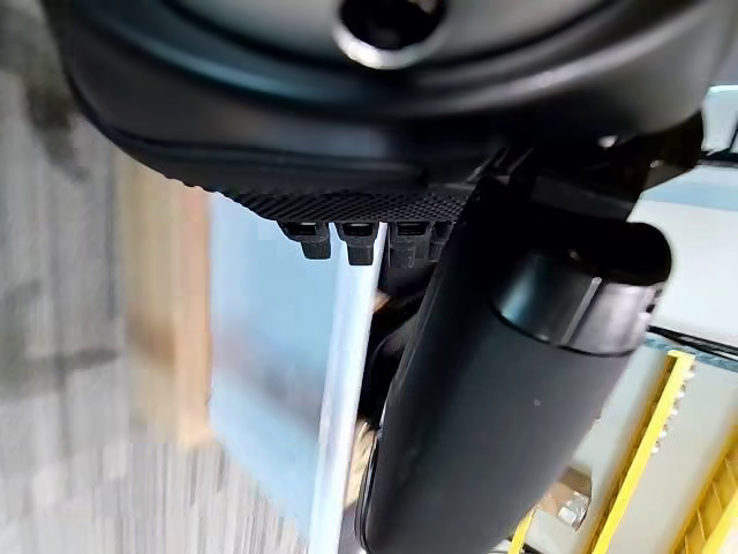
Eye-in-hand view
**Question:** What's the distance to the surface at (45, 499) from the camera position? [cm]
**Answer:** ~59.7 centimetres

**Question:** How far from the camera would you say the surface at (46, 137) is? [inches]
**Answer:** ~18.4 inches

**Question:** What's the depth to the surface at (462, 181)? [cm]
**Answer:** ~6.3 centimetres

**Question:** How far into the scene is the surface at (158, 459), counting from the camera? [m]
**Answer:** ~0.749 metres

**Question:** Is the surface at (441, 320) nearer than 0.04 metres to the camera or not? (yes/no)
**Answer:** no

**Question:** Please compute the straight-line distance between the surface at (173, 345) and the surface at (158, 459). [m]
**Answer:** ~0.328 metres

